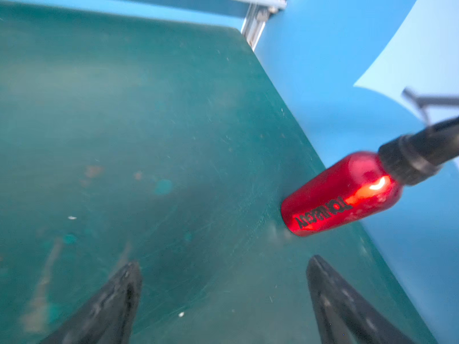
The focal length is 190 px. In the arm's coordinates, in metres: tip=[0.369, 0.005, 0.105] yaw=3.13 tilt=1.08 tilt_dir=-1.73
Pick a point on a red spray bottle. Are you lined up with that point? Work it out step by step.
Red spray bottle: pixel (340, 196)
Spot straight below the gripper: (190, 280)
Gap right in the image ~ 0.109 m
Gap up in the image ~ 0.052 m
Image right, in the arm's axes = (cos(yaw), sin(yaw)) = (cos(3.13), sin(3.13)) = (-1.000, 0.012)
Image up, in the arm's axes = (-sin(yaw), cos(yaw)) = (-0.012, -1.000)
Move = gap right * image right + gap up * image up = 0.109 * (-1.000, 0.012) + 0.052 * (-0.012, -1.000) = (-0.110, -0.051) m
Goal = tip + move = (0.369, 0.005) + (-0.110, -0.051) = (0.259, -0.046) m
Length of the move = sqrt((-0.110)**2 + (-0.051)**2) = 0.121 m
Lined up (within 0.02 m)? 0.121 >= 0.02, so no
